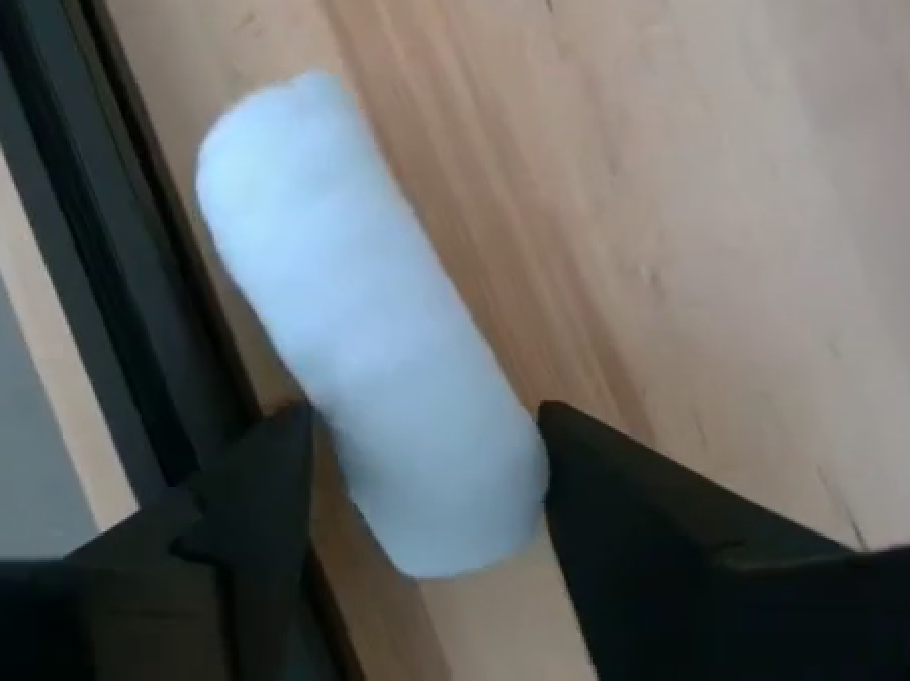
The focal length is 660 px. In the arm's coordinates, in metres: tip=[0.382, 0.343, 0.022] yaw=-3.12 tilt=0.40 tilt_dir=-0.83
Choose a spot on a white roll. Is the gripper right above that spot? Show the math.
White roll: pixel (369, 413)
Spot straight below the gripper: (419, 436)
Gap right in the picture ≈ -0.004 m
Gap up in the picture ≈ 0.007 m
Picture right, in the arm's axes = (cos(yaw), sin(yaw)) = (cos(-3.12), sin(-3.12)) = (-1.000, -0.022)
Picture up, in the arm's axes = (-sin(yaw), cos(yaw)) = (0.022, -1.000)
Move = gap right * picture right + gap up * picture up = -0.004 * (-1.000, -0.022) + 0.007 * (0.022, -1.000) = (0.004, -0.007) m
New position = tip + move = (0.382, 0.343) + (0.004, -0.007) = (0.386, 0.336) m
Length of the move = sqrt(0.004^2 + (-0.007)^2) = 0.008 m
Lined up (within 0.02 m)? 0.008 < 0.02, so yes
